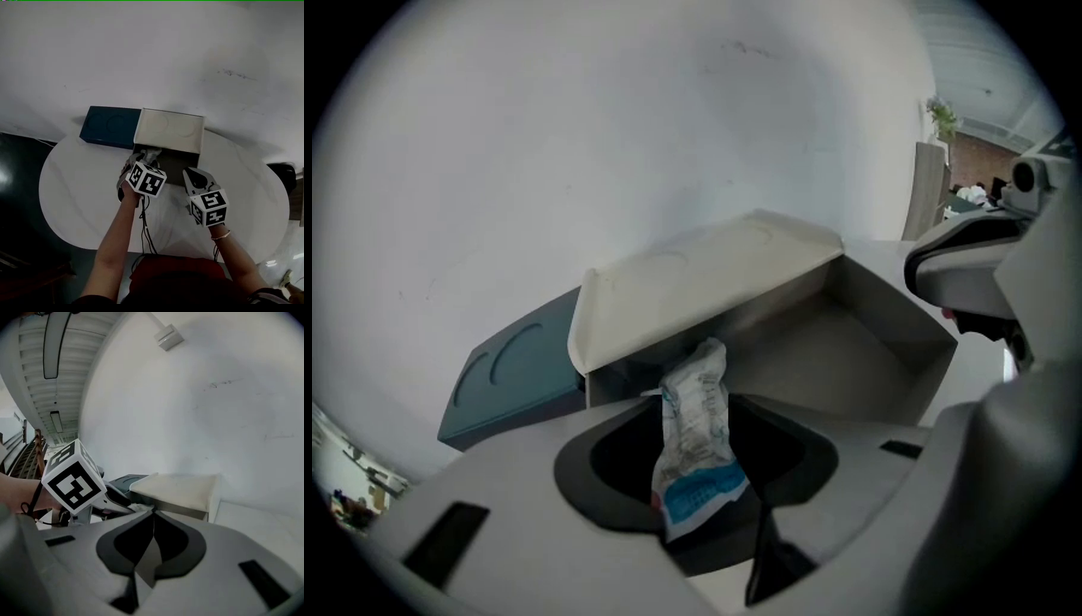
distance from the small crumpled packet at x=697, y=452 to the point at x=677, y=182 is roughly 247 mm
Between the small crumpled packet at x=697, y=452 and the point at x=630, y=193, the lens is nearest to the small crumpled packet at x=697, y=452.
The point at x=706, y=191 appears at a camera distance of 202 mm.
